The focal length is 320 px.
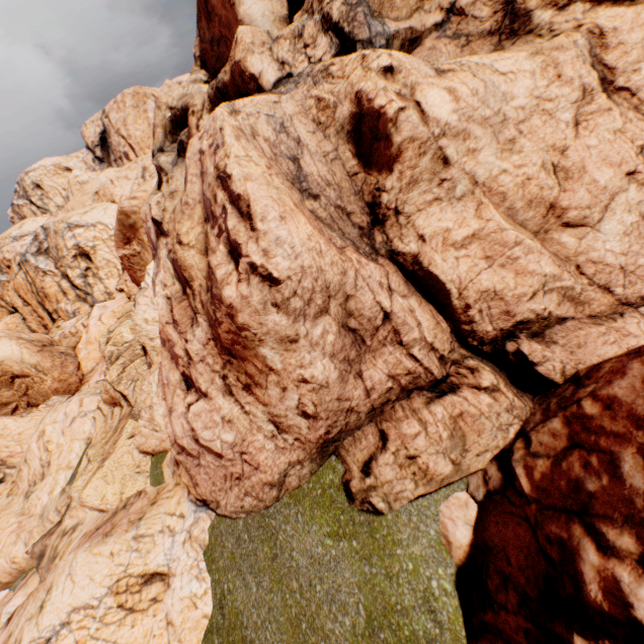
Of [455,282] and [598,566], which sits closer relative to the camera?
[598,566]

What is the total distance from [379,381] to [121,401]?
9490 mm

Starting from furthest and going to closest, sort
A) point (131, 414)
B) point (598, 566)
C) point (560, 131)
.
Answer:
point (131, 414) → point (560, 131) → point (598, 566)

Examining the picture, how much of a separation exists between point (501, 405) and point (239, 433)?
4.46m

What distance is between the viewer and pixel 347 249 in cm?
509

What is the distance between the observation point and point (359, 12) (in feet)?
16.7

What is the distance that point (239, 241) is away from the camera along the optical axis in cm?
449

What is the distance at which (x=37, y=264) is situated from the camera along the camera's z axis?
41431 mm

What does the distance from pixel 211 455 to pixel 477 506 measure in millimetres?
4795

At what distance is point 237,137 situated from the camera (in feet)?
15.6

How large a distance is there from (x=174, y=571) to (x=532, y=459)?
7.47 meters

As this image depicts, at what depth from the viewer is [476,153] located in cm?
474

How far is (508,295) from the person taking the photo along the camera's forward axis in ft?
15.8

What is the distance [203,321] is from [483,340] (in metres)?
4.76

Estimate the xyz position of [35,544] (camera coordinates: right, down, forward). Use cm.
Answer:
(-933, 725, 1056)

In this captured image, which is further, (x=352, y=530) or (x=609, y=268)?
(x=352, y=530)

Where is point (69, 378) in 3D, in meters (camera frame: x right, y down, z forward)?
(-22.05, 4.91, 28.26)

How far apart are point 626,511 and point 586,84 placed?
210 inches

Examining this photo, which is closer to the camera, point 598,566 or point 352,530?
point 598,566

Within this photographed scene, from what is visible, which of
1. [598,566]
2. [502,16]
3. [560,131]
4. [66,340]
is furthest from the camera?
[66,340]

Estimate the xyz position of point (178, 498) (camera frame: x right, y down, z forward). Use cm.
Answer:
(-346, 427, 781)

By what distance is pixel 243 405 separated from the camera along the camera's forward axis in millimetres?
5765

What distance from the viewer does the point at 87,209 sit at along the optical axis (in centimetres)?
4315
